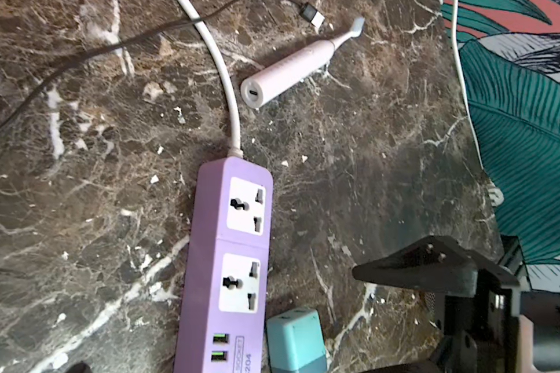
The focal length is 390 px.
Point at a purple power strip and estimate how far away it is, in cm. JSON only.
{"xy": [218, 361], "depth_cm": 23.9}
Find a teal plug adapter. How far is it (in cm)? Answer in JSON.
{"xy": [295, 342], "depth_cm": 28.2}
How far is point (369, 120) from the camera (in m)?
0.467
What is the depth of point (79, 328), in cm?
22.1
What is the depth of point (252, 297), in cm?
27.0
